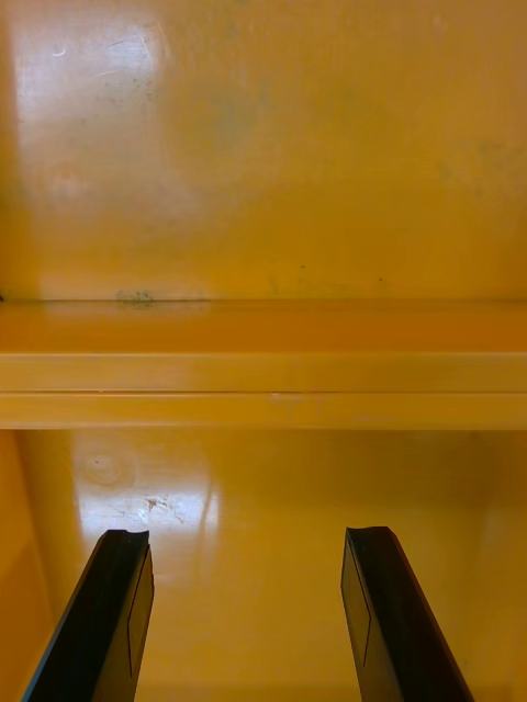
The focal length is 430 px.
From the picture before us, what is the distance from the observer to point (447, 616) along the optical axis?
269 mm

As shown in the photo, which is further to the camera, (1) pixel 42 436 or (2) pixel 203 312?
(1) pixel 42 436

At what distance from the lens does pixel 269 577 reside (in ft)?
0.85

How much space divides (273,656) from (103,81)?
13.46 inches

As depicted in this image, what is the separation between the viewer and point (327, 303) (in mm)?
208

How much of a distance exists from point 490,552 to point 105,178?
0.962 feet

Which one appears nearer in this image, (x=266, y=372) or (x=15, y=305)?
(x=266, y=372)

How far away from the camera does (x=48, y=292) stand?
210mm

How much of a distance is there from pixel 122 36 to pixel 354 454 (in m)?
0.23

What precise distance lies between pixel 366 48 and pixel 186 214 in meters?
0.10

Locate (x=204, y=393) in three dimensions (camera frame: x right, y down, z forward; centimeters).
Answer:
(-1.7, 1.9, 15.5)

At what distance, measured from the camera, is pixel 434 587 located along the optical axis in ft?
0.86

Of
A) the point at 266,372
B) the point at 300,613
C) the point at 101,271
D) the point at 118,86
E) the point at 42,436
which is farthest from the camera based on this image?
the point at 300,613

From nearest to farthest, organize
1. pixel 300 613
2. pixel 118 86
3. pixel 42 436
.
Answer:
1. pixel 118 86
2. pixel 42 436
3. pixel 300 613

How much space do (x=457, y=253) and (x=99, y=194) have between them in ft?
0.55

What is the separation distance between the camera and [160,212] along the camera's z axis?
19.8cm

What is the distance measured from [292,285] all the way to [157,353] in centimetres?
8.3

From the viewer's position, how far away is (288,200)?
19.6cm

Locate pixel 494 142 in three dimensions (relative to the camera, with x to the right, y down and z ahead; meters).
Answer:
(0.106, -0.087, 0.187)

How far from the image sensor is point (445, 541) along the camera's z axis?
25.1 cm

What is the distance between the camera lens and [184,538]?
0.829 feet

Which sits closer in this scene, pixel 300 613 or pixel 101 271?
pixel 101 271

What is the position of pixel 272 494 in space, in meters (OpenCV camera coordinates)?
(0.011, 0.086, 0.242)
